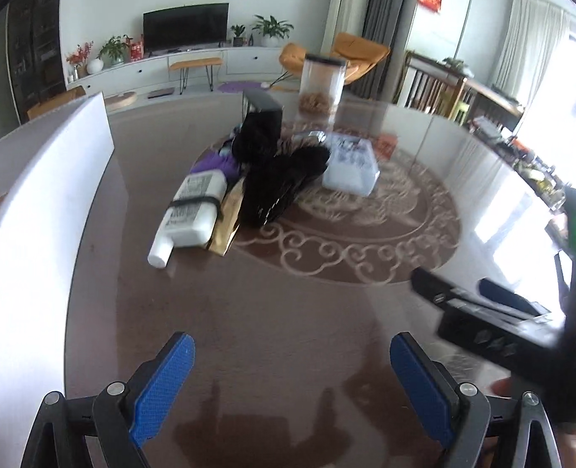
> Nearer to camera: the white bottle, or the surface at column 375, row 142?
white bottle
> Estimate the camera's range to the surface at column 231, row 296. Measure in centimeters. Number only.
19.9
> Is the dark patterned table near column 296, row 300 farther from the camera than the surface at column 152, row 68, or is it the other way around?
surface at column 152, row 68
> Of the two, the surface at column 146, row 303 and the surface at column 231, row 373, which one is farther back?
surface at column 146, row 303
